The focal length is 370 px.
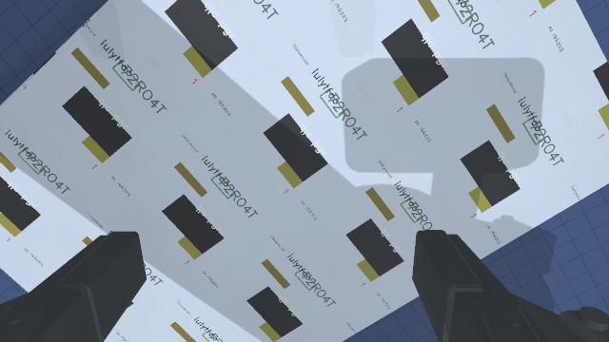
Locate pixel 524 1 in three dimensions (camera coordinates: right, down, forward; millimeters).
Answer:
(77, -59, 130)

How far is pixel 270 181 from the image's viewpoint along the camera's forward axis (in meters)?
0.152

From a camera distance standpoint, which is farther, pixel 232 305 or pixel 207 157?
pixel 232 305

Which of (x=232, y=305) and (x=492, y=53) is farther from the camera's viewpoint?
(x=232, y=305)

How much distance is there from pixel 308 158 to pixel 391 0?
64 mm

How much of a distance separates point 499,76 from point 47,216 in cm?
19.0

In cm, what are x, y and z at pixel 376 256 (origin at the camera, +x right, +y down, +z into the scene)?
(3.1, 3.7, 16.2)

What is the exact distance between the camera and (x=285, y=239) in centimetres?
16.0

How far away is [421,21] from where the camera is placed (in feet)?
0.436

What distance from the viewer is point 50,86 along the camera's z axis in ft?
0.468

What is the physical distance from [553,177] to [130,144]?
0.554ft

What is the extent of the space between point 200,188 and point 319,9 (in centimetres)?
8.3

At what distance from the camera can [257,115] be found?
144mm

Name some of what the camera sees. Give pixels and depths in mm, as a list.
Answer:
- book (297, 152): 148 mm

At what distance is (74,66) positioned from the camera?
140 millimetres

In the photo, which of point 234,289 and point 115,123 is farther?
point 234,289

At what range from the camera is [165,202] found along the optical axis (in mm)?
156

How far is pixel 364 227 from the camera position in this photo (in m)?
0.158
